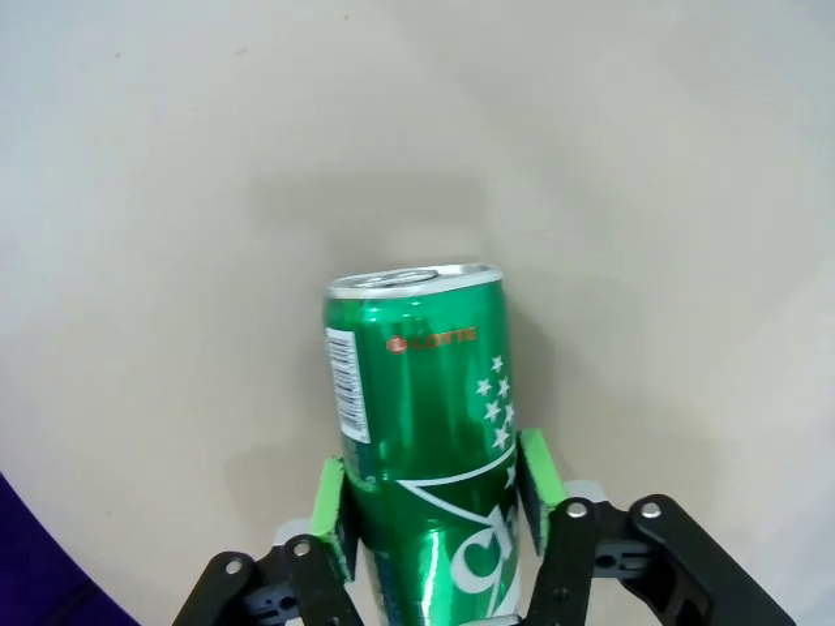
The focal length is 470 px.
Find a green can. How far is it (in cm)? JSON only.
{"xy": [419, 339], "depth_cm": 10.3}
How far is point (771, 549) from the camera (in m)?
0.173
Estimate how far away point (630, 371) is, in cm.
15.7
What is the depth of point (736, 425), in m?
0.160
